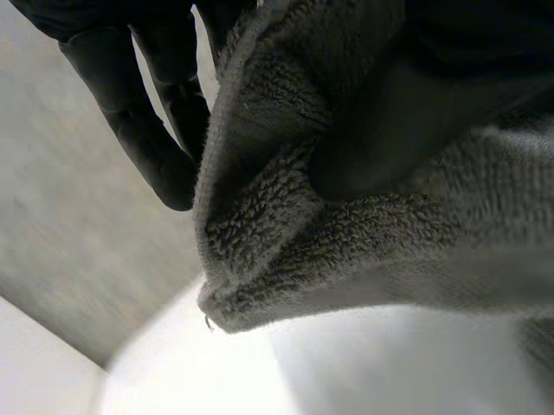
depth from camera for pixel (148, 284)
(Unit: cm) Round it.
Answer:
Roughly 59 centimeters from the viewpoint.
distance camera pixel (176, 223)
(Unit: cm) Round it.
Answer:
That's 59 centimeters.
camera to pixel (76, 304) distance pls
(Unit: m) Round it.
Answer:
The depth is 0.56 meters.
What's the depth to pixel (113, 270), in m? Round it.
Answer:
0.57 meters.
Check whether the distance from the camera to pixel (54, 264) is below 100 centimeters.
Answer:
yes
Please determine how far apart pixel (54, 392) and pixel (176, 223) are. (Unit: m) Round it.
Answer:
My estimate is 0.29 meters.
